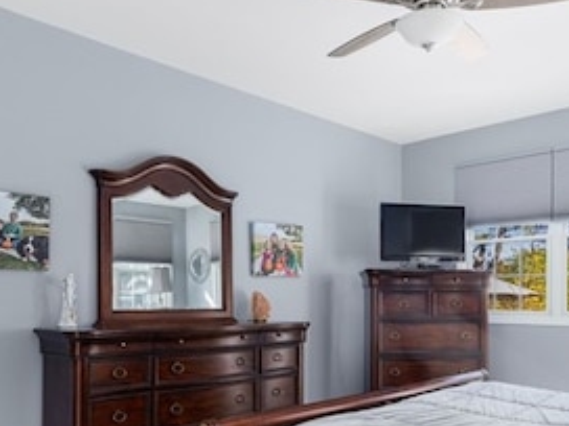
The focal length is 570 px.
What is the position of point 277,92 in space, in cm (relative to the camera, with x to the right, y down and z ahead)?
(-3, -88, 456)

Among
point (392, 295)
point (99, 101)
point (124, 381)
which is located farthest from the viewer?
point (392, 295)

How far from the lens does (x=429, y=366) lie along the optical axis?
173 inches

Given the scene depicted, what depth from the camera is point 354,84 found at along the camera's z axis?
433 cm

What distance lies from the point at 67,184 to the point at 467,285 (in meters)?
2.97

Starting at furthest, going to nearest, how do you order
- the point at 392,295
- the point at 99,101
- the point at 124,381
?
the point at 392,295 → the point at 99,101 → the point at 124,381

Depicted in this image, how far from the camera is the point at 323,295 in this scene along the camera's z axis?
492 cm

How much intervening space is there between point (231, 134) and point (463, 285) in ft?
7.03

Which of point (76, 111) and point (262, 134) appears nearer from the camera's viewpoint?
point (76, 111)

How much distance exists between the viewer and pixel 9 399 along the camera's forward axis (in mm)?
3175

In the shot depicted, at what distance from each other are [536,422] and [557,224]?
9.39 ft

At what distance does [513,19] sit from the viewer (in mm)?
3285

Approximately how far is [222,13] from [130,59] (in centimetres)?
86

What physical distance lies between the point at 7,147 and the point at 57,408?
146 centimetres

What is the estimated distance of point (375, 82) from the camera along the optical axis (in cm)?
428

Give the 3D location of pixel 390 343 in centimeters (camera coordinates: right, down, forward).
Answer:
(86, 107, 447)

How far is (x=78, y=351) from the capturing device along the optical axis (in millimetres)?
2989

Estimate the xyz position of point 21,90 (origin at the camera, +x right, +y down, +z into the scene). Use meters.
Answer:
(-1.45, -0.65, 3.48)

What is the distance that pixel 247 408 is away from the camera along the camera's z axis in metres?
3.60

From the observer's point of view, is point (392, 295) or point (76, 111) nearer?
point (76, 111)

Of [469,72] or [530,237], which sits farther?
[530,237]

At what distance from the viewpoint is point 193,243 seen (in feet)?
13.1

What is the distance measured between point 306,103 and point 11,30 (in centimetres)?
212
